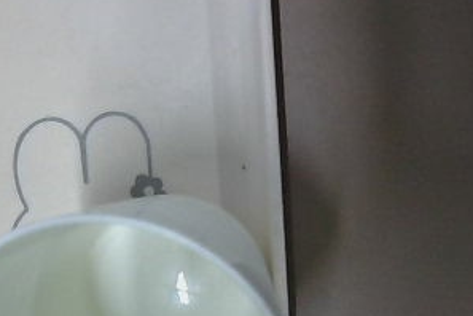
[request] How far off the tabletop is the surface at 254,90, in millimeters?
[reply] It's 0 millimeters up.
